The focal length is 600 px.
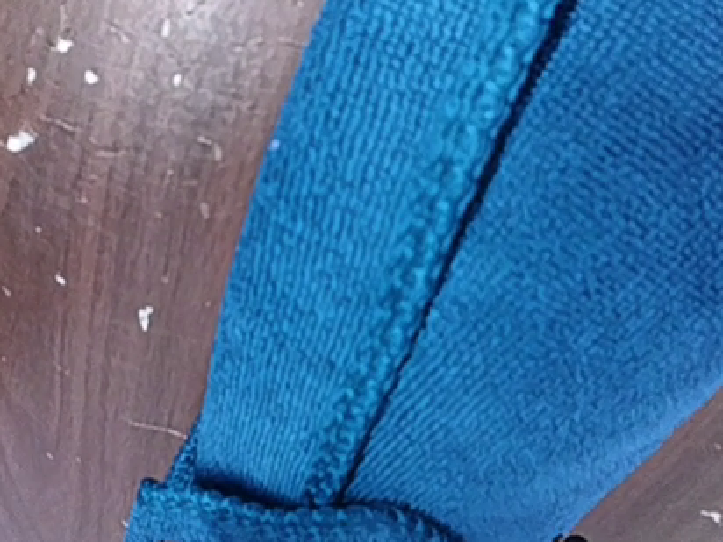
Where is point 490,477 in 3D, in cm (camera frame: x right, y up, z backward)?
(1.9, -3.1, -8.3)

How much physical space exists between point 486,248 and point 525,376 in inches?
0.70

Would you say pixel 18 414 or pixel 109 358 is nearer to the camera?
pixel 109 358

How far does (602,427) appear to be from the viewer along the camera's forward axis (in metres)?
0.073

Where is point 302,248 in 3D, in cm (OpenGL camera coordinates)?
(-0.7, 0.3, -7.2)

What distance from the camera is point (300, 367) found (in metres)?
0.081

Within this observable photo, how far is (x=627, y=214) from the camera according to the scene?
5.7cm

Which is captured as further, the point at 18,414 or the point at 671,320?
the point at 18,414

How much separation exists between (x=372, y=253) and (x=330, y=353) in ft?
0.054

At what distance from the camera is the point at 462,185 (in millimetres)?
62

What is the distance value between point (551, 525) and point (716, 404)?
0.119 feet

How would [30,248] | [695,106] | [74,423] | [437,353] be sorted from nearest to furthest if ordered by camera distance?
[695,106]
[437,353]
[30,248]
[74,423]

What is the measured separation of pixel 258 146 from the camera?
0.085 metres

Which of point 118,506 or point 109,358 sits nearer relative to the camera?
point 109,358

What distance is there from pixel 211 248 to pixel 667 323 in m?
0.070

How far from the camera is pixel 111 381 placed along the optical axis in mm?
123

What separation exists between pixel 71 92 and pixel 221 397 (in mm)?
55

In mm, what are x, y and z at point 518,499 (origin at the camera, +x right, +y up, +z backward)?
(24, -35, -85)

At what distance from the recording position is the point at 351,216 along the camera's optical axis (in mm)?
68

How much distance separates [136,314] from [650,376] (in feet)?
0.294

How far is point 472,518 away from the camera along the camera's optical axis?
0.089 m

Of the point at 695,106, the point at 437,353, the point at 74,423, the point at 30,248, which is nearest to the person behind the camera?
the point at 695,106

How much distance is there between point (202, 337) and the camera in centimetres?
10.8
